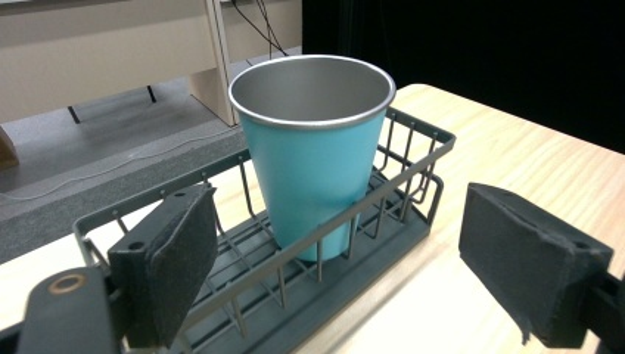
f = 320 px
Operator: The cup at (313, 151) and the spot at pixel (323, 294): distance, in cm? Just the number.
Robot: 13.0
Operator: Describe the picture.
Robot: A blue cup with a silver rim stands in a dark wire basket on a light wooden table, with black gripper fingers on either side.
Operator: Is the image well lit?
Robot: Yes, the scene is bright enough to see clearly, though the area at the upper right is very dark.
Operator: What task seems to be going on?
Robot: The gripper seems to be either placing a cup in a wire basket or about to pick it up from there.
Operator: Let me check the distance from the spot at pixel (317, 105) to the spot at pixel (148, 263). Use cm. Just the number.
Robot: 16.7
